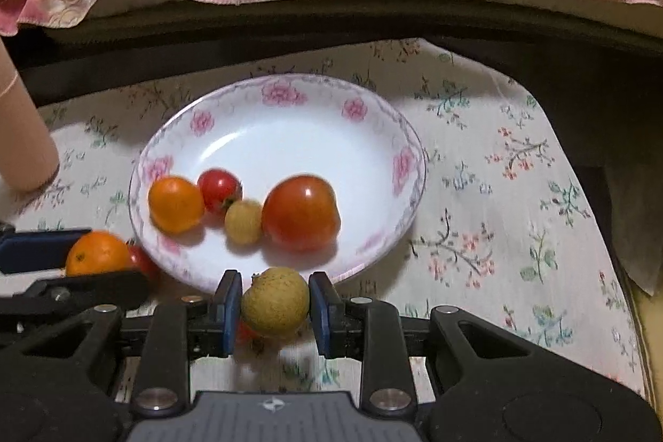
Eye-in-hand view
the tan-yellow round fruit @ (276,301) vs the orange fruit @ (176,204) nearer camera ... the tan-yellow round fruit
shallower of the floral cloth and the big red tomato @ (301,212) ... the big red tomato
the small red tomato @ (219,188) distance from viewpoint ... 0.24 m
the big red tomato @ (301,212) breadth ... 0.04 m
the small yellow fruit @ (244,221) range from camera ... 0.23 m
